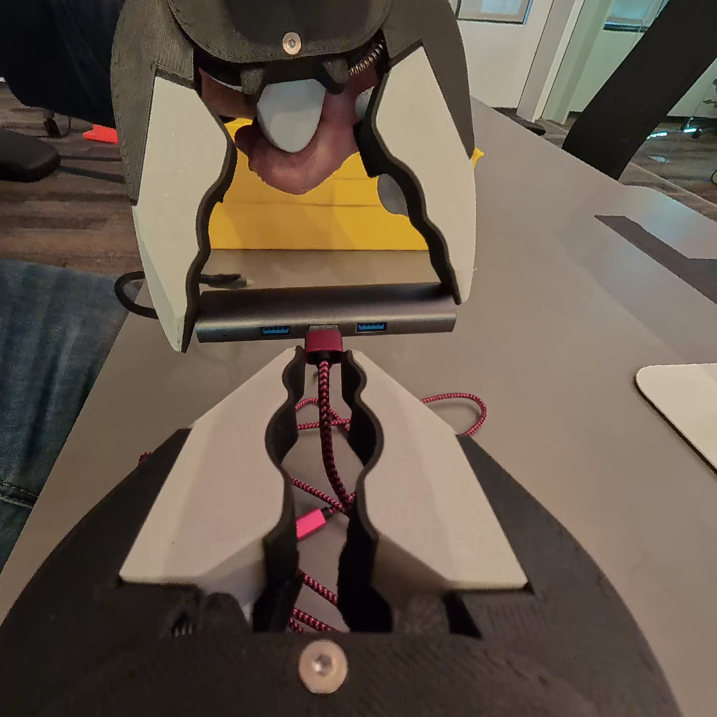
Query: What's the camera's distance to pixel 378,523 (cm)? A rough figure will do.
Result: approximately 7 centimeters
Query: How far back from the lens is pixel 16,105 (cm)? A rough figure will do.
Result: approximately 335 centimeters
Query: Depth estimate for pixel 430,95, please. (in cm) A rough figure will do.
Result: approximately 15 centimeters
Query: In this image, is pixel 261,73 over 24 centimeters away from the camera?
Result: no
